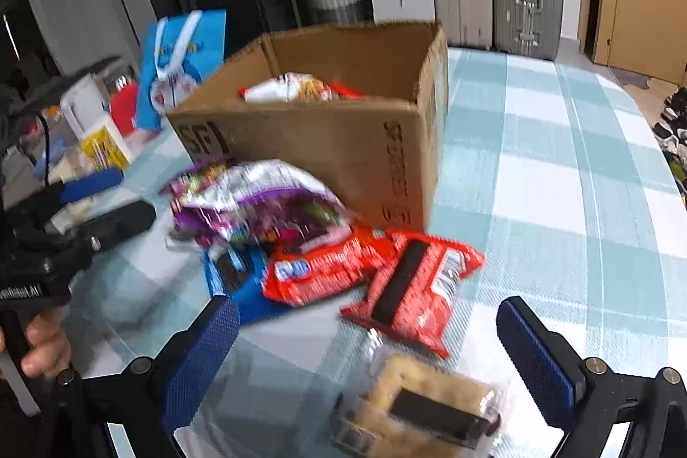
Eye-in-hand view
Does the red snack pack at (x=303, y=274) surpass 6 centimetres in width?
No.

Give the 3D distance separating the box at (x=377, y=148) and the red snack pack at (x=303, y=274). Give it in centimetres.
Around 9.0 centimetres.

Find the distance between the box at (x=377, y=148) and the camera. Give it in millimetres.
It's roughly 186 millimetres from the lens.

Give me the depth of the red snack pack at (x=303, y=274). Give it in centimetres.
Approximately 19.1 centimetres.

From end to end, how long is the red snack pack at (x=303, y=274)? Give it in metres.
Around 0.090 metres long.

